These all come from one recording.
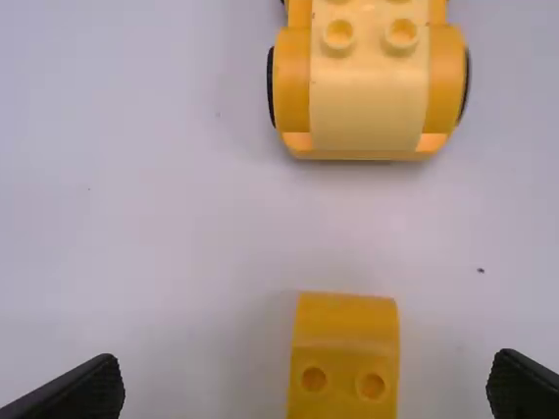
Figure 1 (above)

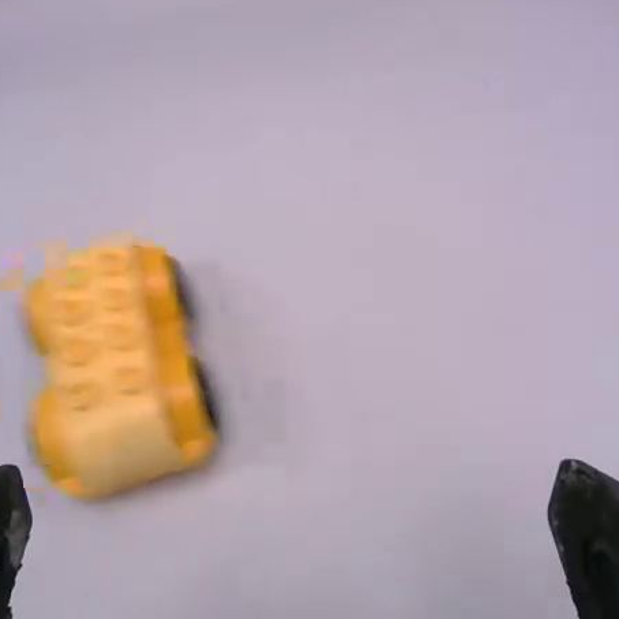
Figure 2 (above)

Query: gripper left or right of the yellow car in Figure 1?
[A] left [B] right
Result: [A] left
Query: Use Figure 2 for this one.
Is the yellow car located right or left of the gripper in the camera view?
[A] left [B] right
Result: [A] left
